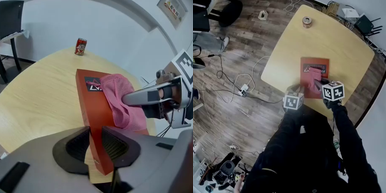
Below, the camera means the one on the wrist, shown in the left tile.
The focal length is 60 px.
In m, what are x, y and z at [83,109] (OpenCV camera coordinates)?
(-0.024, 0.025, 0.122)

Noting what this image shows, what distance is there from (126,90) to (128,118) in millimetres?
61

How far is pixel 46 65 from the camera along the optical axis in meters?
0.176

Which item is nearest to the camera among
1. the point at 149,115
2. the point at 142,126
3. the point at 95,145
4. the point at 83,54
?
the point at 95,145

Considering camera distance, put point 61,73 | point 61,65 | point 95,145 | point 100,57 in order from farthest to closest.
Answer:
point 100,57
point 61,65
point 61,73
point 95,145

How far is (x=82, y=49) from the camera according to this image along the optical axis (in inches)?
10.87

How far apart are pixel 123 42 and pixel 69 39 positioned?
787 millimetres

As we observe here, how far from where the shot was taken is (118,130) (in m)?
0.089

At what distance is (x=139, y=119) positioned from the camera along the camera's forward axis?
123 mm

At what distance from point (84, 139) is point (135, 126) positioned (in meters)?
0.103

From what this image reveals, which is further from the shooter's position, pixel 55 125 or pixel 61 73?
pixel 61 73

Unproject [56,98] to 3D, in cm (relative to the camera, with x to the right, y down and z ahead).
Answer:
(-9.3, 0.6, 13.3)

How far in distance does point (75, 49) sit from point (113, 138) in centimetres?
47.0

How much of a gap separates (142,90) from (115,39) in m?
1.000

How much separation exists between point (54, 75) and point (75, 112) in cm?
13.5

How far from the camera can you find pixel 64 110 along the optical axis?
0.127 meters

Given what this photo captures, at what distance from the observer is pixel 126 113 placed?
0.123m

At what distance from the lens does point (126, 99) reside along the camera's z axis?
0.420 feet

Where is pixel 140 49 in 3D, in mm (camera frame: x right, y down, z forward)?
(666, -695, 697)

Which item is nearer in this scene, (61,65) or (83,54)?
(61,65)

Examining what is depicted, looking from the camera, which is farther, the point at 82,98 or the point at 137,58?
the point at 137,58

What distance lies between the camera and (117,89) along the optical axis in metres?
0.138

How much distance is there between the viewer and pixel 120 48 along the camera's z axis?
76.9 centimetres
